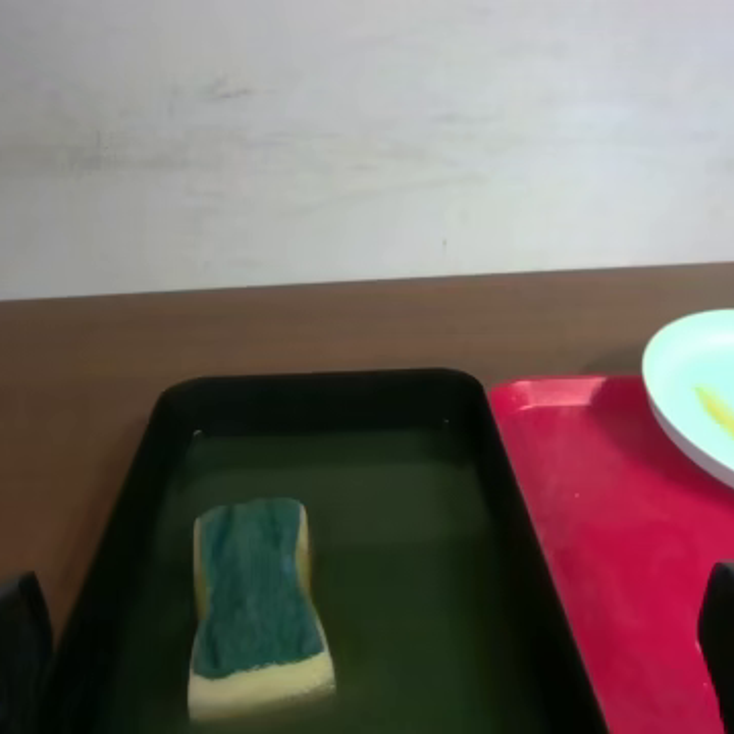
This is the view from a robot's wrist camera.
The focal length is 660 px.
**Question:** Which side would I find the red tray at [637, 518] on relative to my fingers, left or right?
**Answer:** For alignment with the red tray at [637, 518], the direction of travel is right.

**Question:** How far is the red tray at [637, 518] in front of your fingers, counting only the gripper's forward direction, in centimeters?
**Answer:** Along where the gripper points, the separation between its tips and the red tray at [637, 518] is 20 centimeters.

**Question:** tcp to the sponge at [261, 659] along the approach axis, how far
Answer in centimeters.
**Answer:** The approach-axis offset between the TCP and the sponge at [261, 659] is 10 centimeters.

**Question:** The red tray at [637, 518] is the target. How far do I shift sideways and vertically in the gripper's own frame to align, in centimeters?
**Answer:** The sideways and vertical offset from the gripper's axis to the red tray at [637, 518] is 13 centimeters right and 15 centimeters down.

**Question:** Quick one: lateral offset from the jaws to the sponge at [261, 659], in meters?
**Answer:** The lateral move that lines the hand up with the sponge at [261, 659] is 0.04 meters left.

